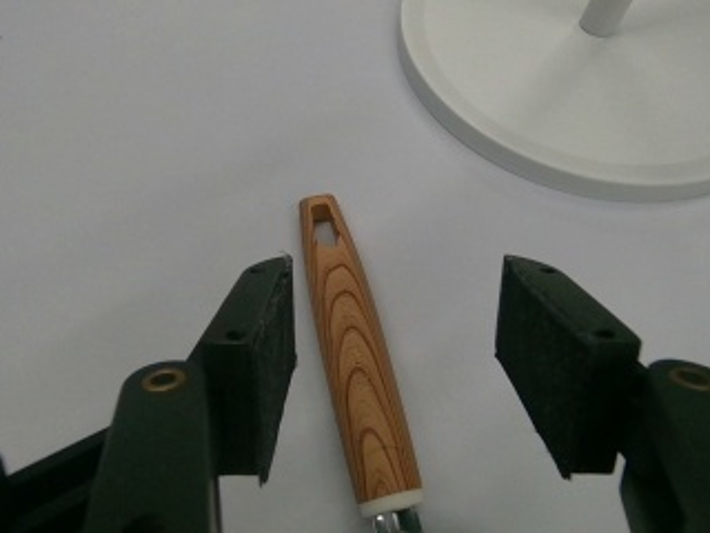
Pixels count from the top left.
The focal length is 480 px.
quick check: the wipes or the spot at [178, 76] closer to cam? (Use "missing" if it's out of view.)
missing
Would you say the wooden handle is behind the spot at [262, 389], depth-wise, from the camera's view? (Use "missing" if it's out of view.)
Yes.
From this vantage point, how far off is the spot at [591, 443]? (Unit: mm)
75 millimetres.
